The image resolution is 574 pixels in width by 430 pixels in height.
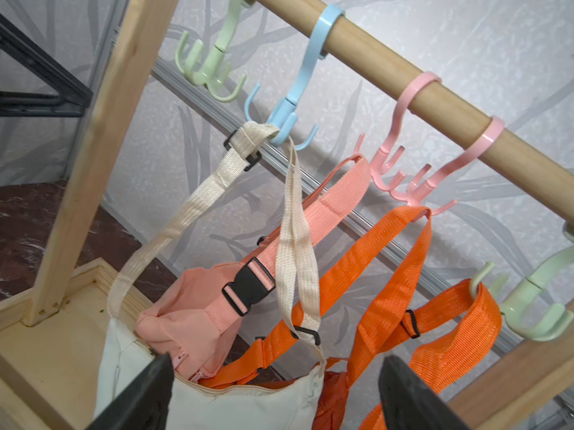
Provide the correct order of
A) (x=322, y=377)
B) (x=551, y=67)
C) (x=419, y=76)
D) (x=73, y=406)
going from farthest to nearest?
(x=551, y=67) > (x=73, y=406) > (x=322, y=377) > (x=419, y=76)

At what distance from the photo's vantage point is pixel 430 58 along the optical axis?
0.490 m

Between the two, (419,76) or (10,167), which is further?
(10,167)

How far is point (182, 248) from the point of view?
2.360 ft

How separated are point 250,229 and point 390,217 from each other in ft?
1.344

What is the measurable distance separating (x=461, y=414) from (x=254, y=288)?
253 millimetres

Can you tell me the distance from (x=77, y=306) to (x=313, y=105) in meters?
0.577

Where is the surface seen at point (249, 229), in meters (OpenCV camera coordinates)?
(-0.093, 0.032, 0.656)

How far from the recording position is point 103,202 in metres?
0.733

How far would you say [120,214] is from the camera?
74.3cm

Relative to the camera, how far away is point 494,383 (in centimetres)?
28.8

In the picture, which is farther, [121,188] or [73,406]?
[121,188]

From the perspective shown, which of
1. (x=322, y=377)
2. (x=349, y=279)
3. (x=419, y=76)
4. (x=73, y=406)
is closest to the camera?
(x=419, y=76)

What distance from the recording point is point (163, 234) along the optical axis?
0.336 meters

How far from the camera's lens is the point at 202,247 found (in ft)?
2.303

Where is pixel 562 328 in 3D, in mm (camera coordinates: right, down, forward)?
(238, 92, 248)

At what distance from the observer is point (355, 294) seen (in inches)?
24.08

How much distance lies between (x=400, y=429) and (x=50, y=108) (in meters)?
0.235

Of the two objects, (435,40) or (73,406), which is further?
(435,40)

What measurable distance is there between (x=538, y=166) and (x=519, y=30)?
362 mm

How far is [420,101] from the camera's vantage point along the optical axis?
0.785 feet

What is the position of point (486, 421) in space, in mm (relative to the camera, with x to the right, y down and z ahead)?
(192, 185, 273)

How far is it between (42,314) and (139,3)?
1.484ft
